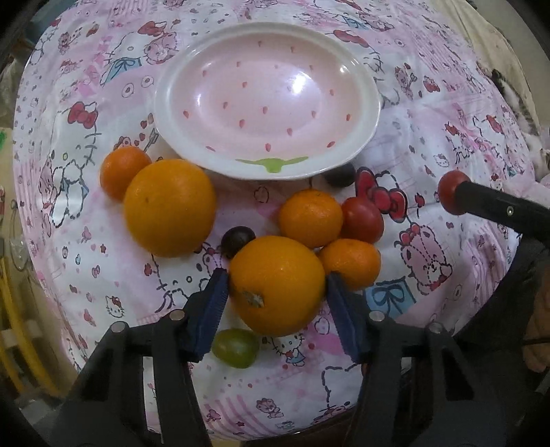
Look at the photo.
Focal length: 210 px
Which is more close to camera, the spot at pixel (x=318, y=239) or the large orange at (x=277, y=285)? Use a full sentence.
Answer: Between the spot at pixel (x=318, y=239) and the large orange at (x=277, y=285), the one closer to the camera is the large orange at (x=277, y=285).
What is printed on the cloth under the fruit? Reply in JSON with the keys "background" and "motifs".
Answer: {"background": "pale pink or white", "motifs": ["cartoon characters", "bows"]}
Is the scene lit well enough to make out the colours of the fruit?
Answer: Yes, it's brightly lit.
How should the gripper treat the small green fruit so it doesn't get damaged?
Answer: Grip it gently, without squeezing hard.
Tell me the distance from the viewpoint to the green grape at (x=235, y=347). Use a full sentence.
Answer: The green grape at (x=235, y=347) appears at a camera distance of 11.7 centimetres.
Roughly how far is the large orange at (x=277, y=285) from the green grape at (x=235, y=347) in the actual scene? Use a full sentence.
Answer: The 3D distance between the large orange at (x=277, y=285) and the green grape at (x=235, y=347) comes to 5.8 centimetres.
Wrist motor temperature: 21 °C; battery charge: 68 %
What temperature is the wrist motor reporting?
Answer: 21 °C
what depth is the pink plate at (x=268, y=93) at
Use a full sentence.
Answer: The camera depth at the pink plate at (x=268, y=93) is 17.4 centimetres.
